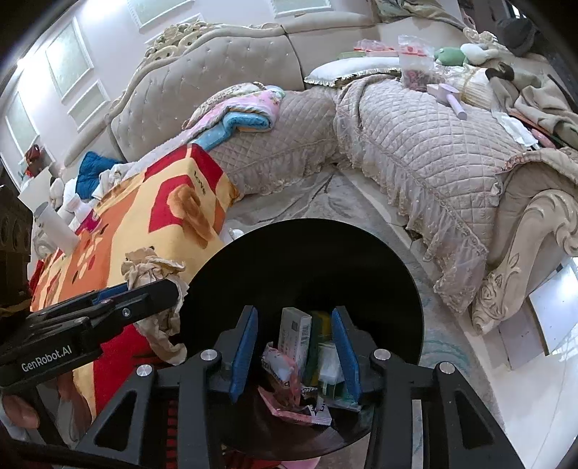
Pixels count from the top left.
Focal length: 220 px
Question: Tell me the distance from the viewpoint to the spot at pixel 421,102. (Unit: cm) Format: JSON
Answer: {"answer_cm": 48.8}

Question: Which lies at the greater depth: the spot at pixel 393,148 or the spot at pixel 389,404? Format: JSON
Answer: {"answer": "spot at pixel 393,148"}

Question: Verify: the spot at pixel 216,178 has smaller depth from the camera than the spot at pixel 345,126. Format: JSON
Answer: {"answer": true}

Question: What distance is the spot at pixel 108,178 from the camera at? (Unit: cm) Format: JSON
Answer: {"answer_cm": 104.4}

